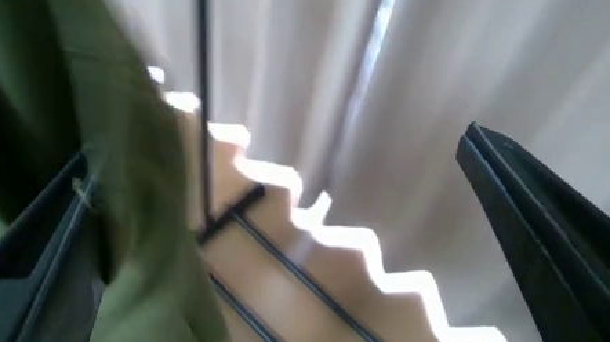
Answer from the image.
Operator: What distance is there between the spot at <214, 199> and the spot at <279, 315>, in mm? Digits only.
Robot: 319
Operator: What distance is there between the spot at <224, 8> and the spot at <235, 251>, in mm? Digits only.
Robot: 530
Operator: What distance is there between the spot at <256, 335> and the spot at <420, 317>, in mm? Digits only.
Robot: 352
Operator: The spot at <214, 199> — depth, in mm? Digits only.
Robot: 1091
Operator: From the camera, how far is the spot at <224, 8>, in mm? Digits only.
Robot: 830
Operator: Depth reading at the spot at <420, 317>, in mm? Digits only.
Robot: 987
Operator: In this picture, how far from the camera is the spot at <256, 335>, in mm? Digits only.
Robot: 930
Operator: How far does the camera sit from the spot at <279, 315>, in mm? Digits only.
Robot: 959
